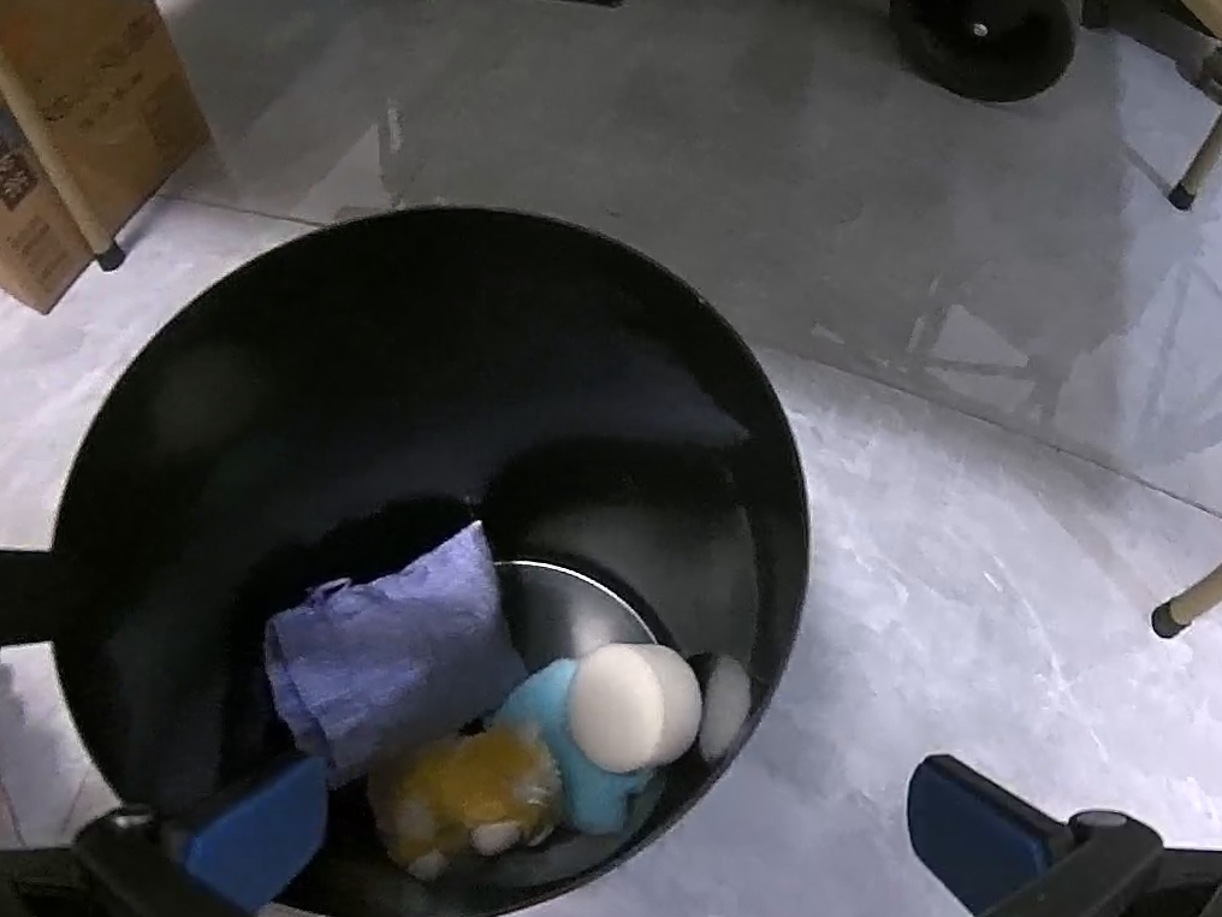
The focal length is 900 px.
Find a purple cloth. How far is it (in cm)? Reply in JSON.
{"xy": [379, 667], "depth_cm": 40.2}
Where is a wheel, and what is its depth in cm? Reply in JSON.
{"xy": [1014, 64], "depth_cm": 63.9}
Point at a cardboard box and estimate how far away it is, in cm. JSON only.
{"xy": [85, 36], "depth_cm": 49.2}
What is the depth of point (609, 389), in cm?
33.5
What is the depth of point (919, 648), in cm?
51.1
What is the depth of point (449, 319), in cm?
31.8
